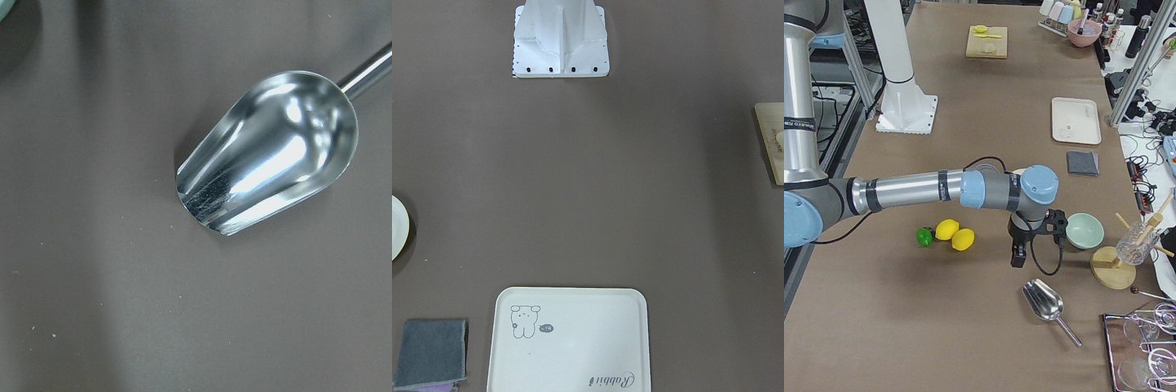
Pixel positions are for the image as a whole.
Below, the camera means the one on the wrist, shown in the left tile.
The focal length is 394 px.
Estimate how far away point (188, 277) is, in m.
0.35
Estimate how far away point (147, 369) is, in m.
0.35
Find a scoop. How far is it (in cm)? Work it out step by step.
Position in the image: (269, 154)
Edge pixels: (281, 73), (337, 179)
Apparent size = sqrt((337 - 281)**2 + (179 - 73)**2) = 120 px
Real size ~ 9.3 cm
Depth = focal length * real size / apparent size = 394 * 9.3 / 120 = 30.5 cm
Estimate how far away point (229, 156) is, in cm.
32.2
